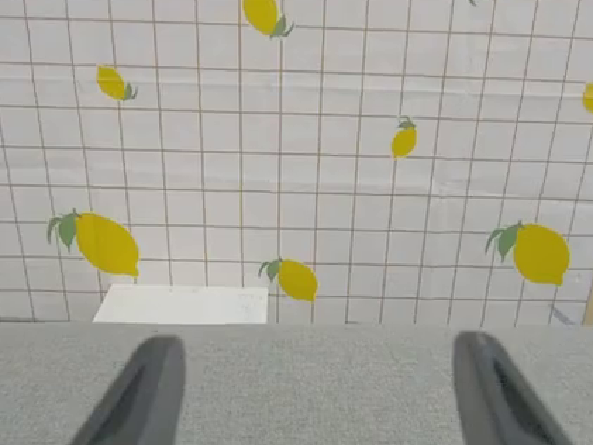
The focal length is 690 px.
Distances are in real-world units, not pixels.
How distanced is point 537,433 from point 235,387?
285 mm

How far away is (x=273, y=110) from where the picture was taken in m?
0.874

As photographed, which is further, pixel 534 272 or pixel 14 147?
pixel 534 272

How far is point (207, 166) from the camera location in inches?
35.30

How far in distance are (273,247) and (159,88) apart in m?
0.251

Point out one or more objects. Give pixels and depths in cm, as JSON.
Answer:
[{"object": "lemon-patterned tiled panel", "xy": [126, 107], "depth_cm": 86.7}]

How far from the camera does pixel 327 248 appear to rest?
3.093 feet

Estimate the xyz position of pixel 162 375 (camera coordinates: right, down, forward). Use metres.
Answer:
(-0.019, 0.022, 0.097)

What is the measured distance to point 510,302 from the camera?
0.980 m

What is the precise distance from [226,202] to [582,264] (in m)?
0.500

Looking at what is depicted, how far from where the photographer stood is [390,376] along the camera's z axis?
374 millimetres

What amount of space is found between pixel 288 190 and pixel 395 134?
6.03 inches

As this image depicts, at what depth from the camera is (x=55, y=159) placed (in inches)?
34.98

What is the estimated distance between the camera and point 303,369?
1.257ft

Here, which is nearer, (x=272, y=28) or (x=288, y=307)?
(x=272, y=28)

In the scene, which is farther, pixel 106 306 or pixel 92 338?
pixel 106 306

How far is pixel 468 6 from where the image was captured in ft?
2.749

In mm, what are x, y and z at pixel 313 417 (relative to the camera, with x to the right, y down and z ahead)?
(8, 96, 332)
